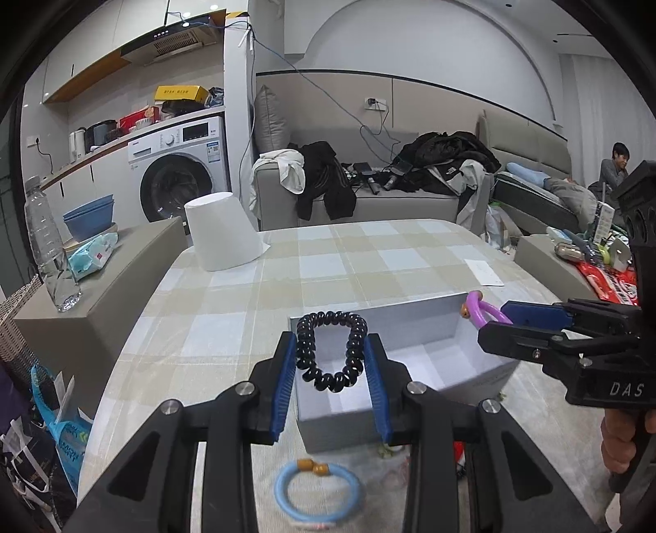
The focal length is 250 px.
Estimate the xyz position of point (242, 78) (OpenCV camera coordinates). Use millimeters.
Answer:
(-442, -1029, 933)

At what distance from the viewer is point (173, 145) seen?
1.00 m

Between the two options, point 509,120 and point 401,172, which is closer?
point 401,172

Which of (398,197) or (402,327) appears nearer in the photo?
(402,327)

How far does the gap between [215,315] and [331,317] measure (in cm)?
22.8

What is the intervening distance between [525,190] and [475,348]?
1957 mm

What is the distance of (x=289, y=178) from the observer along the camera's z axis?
1.05 m

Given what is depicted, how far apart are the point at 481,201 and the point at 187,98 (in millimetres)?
1776

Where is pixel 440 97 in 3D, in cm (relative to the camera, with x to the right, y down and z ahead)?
(90.9, -148.2, 150.5)

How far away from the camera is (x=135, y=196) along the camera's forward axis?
108.0 centimetres

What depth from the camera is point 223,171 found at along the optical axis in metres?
1.17

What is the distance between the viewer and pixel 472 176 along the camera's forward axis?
1.15m

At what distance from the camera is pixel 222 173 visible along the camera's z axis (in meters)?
1.17

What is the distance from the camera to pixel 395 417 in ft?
0.23

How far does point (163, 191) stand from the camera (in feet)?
3.79

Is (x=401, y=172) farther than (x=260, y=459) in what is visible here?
Yes

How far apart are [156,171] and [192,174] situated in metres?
0.24

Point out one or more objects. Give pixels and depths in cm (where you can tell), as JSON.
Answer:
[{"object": "black coiled bracelet", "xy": [306, 342]}, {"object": "person", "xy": [615, 164]}, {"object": "paper slip", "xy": [484, 273], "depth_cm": 38.0}, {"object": "open grey box", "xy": [390, 318], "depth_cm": 22.8}, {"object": "white upturned bucket", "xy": [224, 236], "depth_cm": 39.1}, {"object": "light blue ring bracelet", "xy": [318, 492]}]
